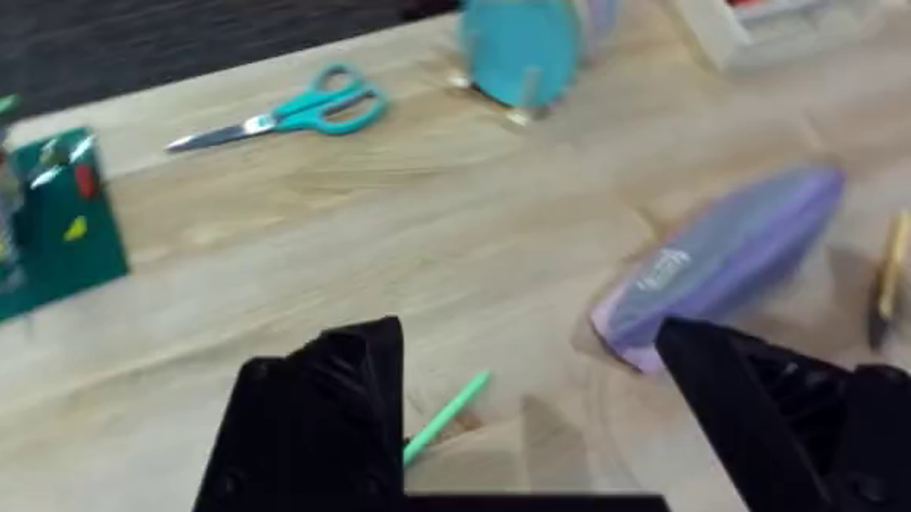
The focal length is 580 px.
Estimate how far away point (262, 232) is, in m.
0.512
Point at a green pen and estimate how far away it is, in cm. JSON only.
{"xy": [447, 416], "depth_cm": 45.1}
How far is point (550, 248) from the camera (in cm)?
51.1
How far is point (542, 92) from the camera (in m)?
0.518
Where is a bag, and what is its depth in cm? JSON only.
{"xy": [721, 262], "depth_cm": 40.6}
